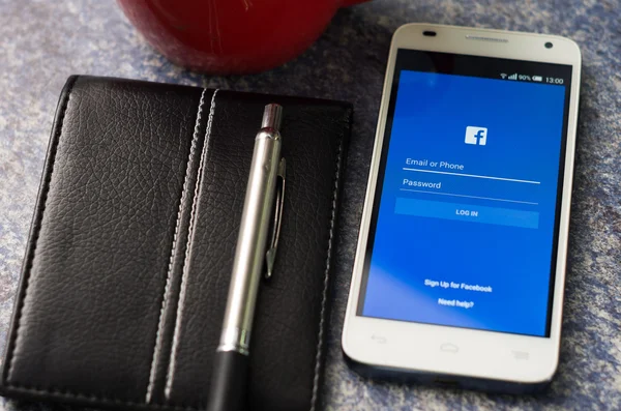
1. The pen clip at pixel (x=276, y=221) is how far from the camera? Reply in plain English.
About 332 millimetres.
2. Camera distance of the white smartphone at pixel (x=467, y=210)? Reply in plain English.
About 337 millimetres from the camera.
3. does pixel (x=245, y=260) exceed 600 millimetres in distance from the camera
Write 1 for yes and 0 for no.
0
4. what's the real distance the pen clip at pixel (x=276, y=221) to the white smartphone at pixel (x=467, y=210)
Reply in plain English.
Around 59 millimetres.
